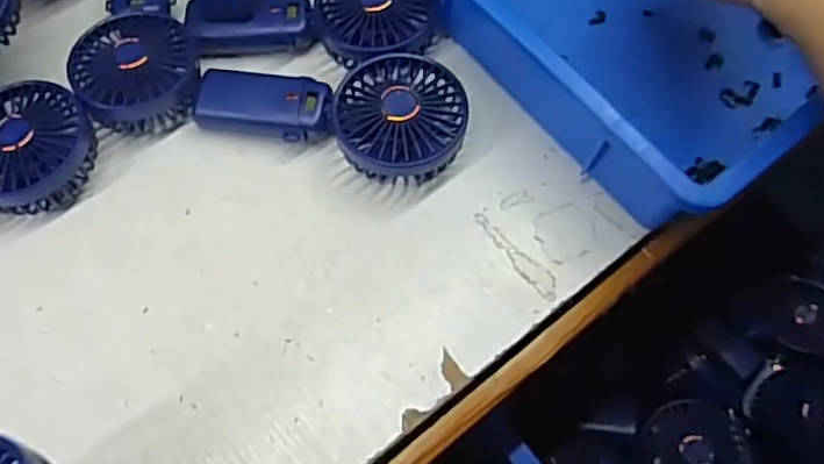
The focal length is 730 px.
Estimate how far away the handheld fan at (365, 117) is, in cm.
48.9
